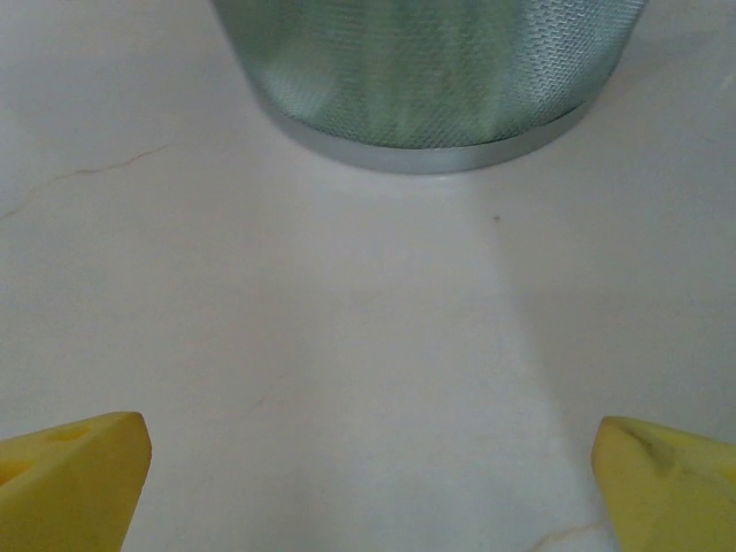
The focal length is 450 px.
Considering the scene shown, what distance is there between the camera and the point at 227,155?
9.17 inches

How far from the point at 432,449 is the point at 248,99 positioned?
20.5 centimetres

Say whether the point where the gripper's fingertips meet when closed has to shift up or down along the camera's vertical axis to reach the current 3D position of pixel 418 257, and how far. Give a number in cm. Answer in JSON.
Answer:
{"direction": "up", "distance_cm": 4.2}

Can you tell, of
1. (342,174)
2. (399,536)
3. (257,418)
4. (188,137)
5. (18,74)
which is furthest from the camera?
(18,74)

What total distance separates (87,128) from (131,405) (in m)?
0.167

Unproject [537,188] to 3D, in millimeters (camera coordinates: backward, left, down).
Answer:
(-208, -79, -41)

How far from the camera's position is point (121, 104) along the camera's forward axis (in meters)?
0.259

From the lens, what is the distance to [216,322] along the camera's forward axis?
0.619ft

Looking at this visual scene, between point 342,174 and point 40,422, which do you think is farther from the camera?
point 342,174

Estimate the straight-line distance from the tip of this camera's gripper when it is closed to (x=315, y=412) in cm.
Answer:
7.8

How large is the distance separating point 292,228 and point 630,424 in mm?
157

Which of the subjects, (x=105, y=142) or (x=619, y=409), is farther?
(x=105, y=142)

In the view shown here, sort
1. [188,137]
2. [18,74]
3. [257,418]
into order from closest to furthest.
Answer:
1. [257,418]
2. [188,137]
3. [18,74]

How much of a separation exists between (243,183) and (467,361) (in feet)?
0.447

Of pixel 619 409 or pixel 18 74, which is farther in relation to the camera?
pixel 18 74

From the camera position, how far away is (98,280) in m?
0.203

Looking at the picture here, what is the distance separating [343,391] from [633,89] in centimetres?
21.3

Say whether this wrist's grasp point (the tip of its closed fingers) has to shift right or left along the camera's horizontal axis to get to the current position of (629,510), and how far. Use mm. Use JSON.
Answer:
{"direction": "right", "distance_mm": 48}

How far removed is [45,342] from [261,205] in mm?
109

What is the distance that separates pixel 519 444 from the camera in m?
0.157

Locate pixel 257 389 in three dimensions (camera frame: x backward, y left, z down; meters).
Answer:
(-0.174, 0.042, 0.044)

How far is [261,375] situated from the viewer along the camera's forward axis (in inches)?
6.94

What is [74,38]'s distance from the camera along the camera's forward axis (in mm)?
293

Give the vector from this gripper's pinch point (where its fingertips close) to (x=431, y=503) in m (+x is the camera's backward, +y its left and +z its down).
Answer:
(-0.057, -0.021, 0.043)

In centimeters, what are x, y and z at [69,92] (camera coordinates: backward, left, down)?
(-26.8, 17.7, -11.0)

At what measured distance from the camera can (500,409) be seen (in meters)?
0.163

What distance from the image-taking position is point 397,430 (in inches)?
6.40
